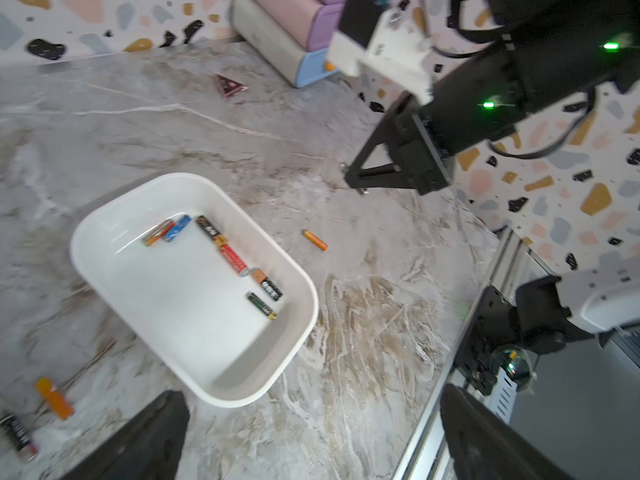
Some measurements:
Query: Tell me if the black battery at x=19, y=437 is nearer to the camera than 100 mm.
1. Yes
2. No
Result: 2
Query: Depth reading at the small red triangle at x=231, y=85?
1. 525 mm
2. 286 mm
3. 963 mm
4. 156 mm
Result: 1
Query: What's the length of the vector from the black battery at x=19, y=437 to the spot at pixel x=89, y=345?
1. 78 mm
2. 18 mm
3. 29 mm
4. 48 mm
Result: 1
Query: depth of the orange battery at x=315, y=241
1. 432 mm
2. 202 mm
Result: 1
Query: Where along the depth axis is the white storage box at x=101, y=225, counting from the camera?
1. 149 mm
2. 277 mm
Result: 2
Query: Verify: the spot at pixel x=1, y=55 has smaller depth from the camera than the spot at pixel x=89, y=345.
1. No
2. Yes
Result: 1
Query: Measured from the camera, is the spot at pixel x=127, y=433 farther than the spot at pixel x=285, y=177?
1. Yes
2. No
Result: 2
